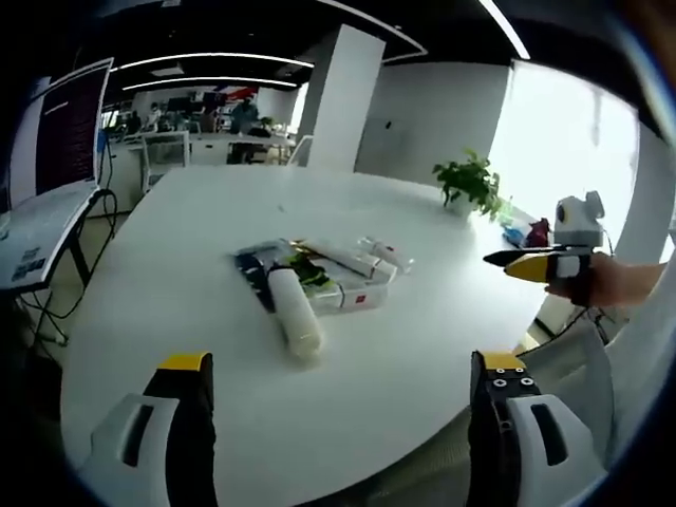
Advising a photographer using on-camera flash on two matching objects: which risks being overexposed, the potted plant at (471, 182) or the white bottle at (293, 312)?
the white bottle
If the camera image is displayed rotated a half-turn, which side, right or left, would the white bottle at (293, 312) be on relative to the potted plant at (471, 182)?
right
Sweeping the potted plant at (471, 182) closer to the white bottle at (293, 312): fingers go on which side of the potted plant at (471, 182), left or right, in the camera view?
right
A list sorted from nearest to farthest from the camera puts the potted plant at (471, 182) before the white bottle at (293, 312). Is that order wrong or correct?
wrong
